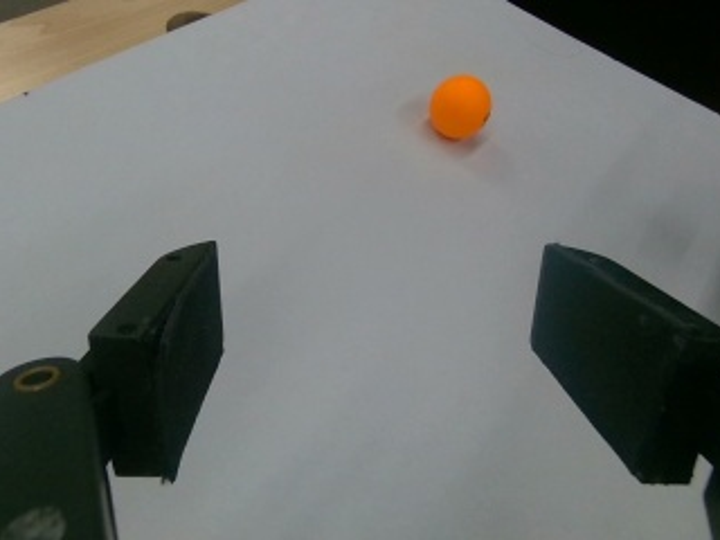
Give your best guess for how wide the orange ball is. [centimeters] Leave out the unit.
4.0
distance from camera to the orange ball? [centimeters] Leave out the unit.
31.2
